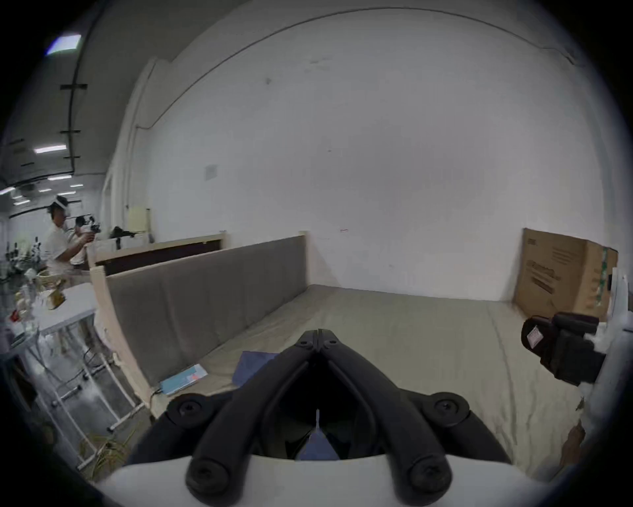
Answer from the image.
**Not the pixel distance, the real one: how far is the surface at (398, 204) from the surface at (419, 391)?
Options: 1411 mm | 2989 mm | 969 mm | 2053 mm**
969 mm

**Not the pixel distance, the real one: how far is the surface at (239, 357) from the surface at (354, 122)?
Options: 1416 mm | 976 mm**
1416 mm

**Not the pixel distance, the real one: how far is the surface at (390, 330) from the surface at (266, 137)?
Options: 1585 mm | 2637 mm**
1585 mm

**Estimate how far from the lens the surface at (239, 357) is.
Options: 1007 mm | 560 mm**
560 mm

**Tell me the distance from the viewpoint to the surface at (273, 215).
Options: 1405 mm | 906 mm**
1405 mm

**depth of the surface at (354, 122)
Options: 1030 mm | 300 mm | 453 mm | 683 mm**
1030 mm

